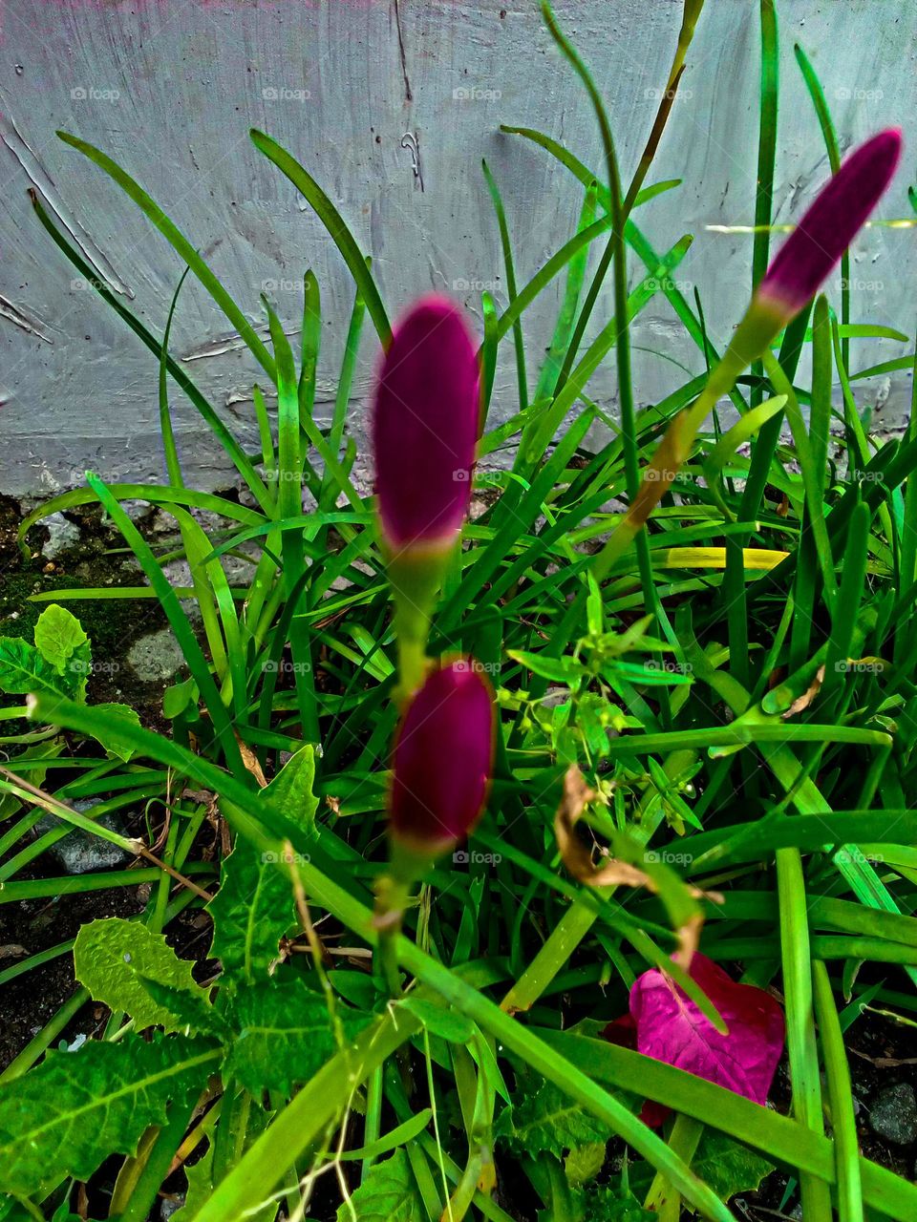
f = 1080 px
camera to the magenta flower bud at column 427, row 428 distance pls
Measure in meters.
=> 0.125 meters.
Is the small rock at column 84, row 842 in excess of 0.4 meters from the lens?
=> No.
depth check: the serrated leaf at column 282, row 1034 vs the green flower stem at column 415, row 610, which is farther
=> The serrated leaf.
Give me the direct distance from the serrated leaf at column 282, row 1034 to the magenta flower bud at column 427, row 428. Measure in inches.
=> 5.1 inches.
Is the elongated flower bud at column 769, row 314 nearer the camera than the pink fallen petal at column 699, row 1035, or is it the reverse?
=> The elongated flower bud.
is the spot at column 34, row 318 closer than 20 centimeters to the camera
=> No.
